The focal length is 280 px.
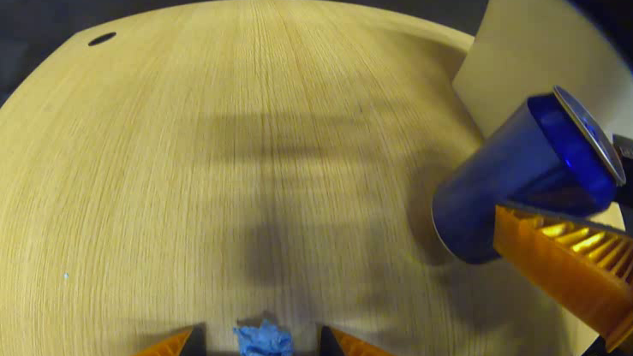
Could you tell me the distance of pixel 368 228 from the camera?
17.4 cm

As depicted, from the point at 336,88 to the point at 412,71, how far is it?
0.411 feet

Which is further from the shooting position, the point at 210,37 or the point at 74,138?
the point at 210,37

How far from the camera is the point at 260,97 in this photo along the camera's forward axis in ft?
0.762

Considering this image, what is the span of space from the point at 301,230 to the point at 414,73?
26.5 centimetres

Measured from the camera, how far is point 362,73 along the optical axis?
0.909ft

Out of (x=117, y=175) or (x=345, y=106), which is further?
(x=345, y=106)

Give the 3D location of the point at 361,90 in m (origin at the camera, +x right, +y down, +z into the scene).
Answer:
(0.047, -0.098, 0.257)

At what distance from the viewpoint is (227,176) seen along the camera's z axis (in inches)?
7.14

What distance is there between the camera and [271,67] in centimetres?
26.1

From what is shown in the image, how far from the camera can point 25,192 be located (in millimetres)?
141

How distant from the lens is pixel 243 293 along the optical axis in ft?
0.452

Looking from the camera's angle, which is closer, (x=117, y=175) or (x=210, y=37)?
(x=117, y=175)

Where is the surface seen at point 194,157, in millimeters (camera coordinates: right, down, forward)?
(-89, -20, 188)

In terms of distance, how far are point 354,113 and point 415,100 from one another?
82mm

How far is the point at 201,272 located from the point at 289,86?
0.197 meters

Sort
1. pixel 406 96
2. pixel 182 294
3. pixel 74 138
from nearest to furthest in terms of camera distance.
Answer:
1. pixel 182 294
2. pixel 74 138
3. pixel 406 96

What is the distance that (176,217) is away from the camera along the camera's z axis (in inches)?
6.28

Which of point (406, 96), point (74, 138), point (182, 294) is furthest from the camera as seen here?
point (406, 96)

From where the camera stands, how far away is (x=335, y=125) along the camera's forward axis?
8.73 inches

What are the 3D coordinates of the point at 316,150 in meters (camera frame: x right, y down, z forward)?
(0.001, -0.024, 0.204)

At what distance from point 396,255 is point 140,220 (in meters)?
0.173

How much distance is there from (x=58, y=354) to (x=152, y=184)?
165 mm
